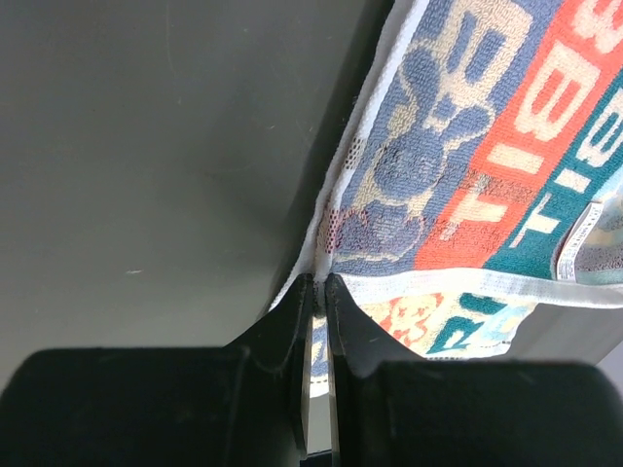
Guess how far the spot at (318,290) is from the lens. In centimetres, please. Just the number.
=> 14.8
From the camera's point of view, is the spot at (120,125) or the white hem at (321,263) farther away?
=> white hem at (321,263)
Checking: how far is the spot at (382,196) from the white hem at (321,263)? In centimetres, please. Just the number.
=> 3.5
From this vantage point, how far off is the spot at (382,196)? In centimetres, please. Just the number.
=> 14.5
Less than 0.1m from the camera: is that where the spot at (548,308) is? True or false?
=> false
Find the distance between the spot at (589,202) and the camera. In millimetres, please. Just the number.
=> 229
